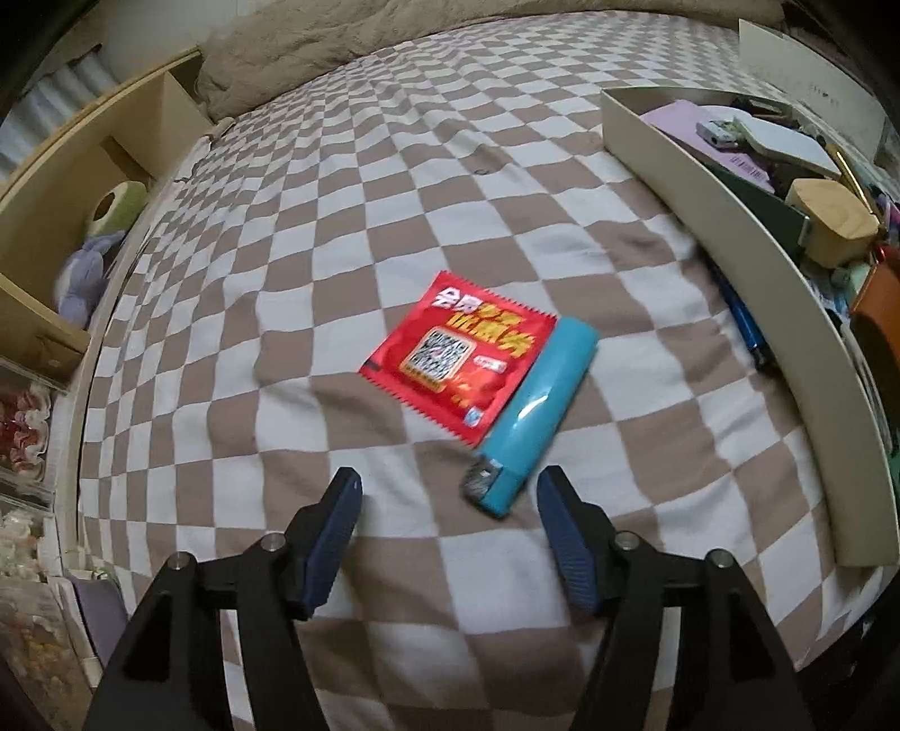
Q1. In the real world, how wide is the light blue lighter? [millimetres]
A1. 19 millimeters

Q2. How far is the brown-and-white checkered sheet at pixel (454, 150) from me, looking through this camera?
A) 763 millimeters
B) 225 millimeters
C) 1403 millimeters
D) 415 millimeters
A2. B)

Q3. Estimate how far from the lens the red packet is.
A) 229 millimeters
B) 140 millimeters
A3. B)

